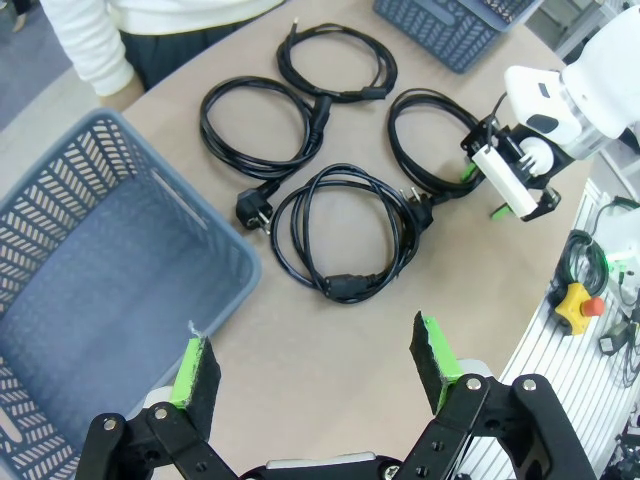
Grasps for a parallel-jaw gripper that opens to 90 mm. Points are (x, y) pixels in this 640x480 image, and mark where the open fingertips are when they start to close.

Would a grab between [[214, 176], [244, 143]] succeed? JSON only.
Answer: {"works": true}

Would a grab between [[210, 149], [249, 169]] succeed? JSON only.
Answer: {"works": false, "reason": "too_narrow"}

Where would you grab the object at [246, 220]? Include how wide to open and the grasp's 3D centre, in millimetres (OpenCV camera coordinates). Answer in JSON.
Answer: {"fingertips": [[217, 180], [246, 142]], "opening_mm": 62, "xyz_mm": [-106, -100, 413]}

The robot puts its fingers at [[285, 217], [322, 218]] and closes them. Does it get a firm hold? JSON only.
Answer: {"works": true}

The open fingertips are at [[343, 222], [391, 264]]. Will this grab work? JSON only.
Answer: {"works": false, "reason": "too_narrow"}

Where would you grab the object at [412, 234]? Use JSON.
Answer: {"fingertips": [[372, 237], [420, 276]]}

